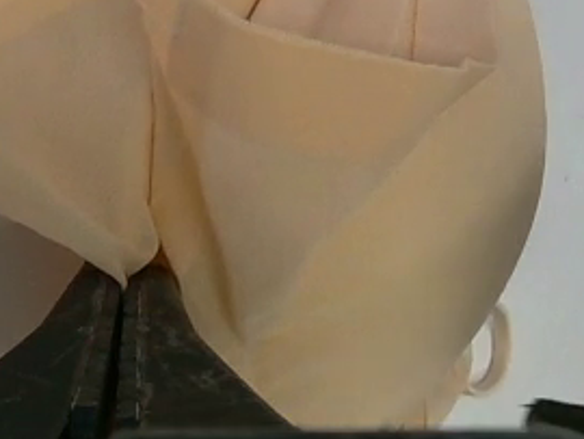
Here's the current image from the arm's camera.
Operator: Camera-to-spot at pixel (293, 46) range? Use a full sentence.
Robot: Along the camera's viewing axis, the spot at pixel (293, 46) is 0.129 meters out.
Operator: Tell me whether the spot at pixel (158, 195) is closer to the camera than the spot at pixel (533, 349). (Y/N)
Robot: Y
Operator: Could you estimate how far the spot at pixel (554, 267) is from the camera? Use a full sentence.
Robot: Along the camera's viewing axis, the spot at pixel (554, 267) is 0.331 meters out.
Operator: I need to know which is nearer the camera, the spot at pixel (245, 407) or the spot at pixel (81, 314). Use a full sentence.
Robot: Between the spot at pixel (245, 407) and the spot at pixel (81, 314), the one closer to the camera is the spot at pixel (245, 407).
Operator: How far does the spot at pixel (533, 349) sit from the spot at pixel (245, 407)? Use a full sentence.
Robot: The distance separating the spot at pixel (245, 407) and the spot at pixel (533, 349) is roughly 0.262 meters.
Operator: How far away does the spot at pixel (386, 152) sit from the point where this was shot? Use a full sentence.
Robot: The camera's distance to the spot at pixel (386, 152) comes out to 0.137 meters.
